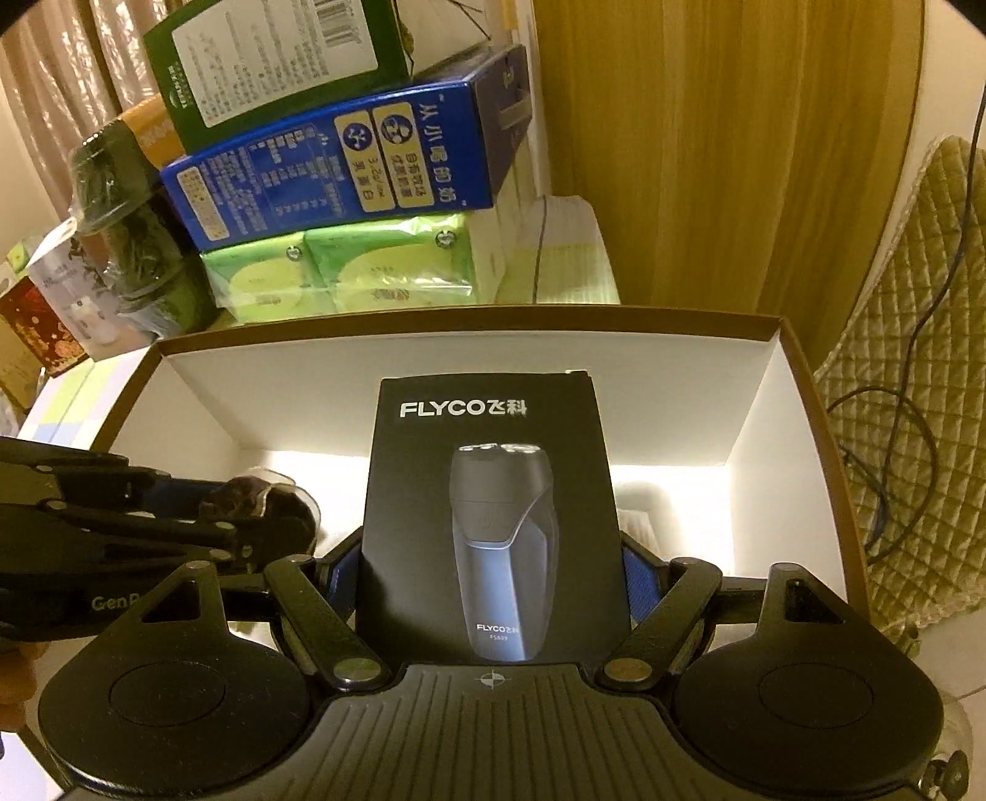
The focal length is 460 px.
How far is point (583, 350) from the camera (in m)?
0.192
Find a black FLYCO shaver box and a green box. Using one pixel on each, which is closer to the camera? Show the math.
Black FLYCO shaver box: pixel (489, 511), depth: about 11.9 cm
Green box: pixel (270, 67), depth: about 20.5 cm
Comparison: 11.9 < 20.5
Closer to the camera: black FLYCO shaver box
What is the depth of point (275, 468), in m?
0.298
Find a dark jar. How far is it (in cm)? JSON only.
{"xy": [135, 246], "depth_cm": 31.9}
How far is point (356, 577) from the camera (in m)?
0.111
